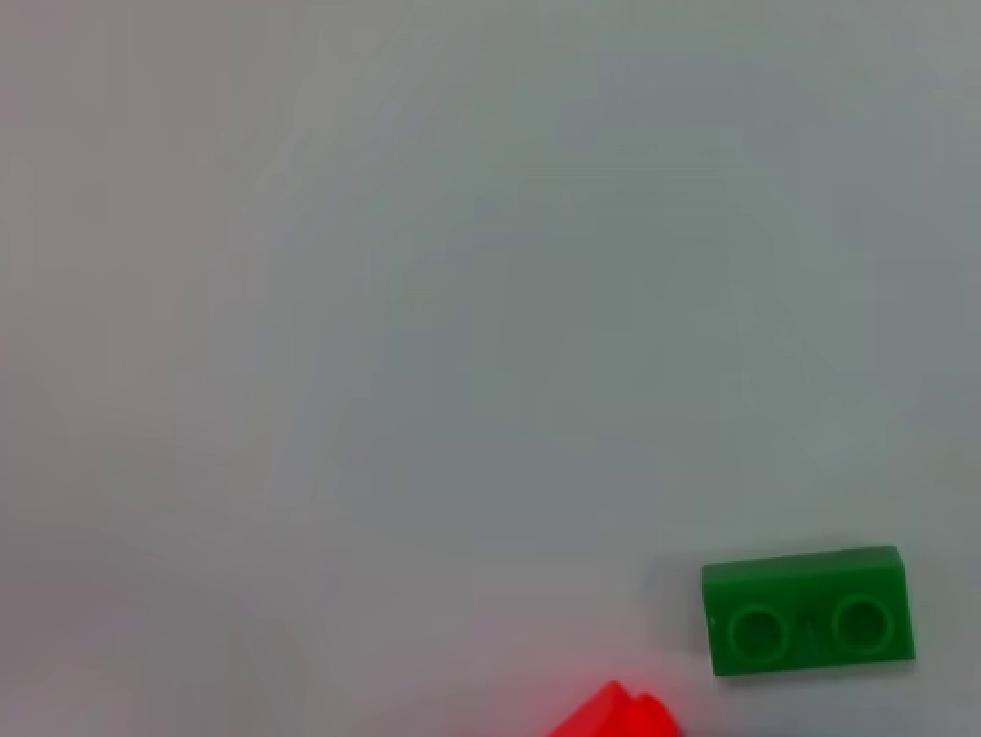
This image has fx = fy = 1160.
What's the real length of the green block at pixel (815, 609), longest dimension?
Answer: about 3.0 cm
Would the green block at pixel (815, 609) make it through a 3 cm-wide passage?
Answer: yep
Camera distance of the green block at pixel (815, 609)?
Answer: about 17.9 cm
